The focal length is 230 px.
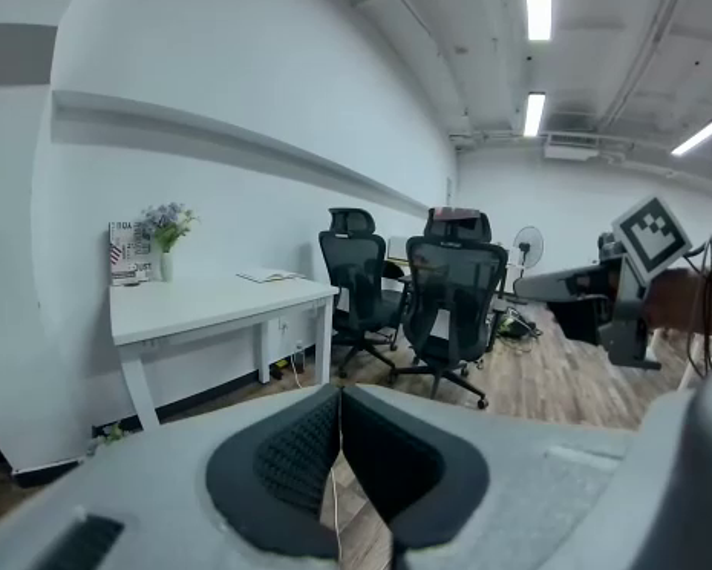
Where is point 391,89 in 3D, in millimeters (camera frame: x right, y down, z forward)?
(393, -1995, 1922)

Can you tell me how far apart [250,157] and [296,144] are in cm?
27.2

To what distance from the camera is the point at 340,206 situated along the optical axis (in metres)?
1.835

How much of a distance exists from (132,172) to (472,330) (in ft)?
5.922

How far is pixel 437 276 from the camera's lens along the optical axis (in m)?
1.198

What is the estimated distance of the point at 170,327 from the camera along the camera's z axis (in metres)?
0.468

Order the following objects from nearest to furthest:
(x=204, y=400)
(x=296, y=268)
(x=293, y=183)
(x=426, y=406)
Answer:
(x=426, y=406), (x=204, y=400), (x=293, y=183), (x=296, y=268)

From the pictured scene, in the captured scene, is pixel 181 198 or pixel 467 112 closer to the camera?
pixel 181 198

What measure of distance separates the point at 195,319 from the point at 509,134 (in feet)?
17.633

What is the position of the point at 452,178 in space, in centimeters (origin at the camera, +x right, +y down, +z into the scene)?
(198.7, -214.4, 428.0)

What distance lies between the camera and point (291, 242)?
1493 millimetres

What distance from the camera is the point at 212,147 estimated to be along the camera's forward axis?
3.035ft

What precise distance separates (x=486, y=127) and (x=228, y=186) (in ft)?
15.531

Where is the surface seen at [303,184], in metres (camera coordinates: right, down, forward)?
(-0.353, -0.690, 1.475)

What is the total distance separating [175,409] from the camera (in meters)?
0.982

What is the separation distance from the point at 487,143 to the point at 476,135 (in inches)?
19.87

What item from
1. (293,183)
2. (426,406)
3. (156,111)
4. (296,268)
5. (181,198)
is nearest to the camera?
(426,406)

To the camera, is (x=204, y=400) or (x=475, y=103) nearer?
(x=204, y=400)

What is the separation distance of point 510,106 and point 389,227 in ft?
9.904

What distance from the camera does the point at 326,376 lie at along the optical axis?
1.135 m

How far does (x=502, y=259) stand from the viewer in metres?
1.030

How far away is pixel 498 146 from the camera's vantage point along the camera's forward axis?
404.5 centimetres

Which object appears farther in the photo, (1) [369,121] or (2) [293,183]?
(1) [369,121]
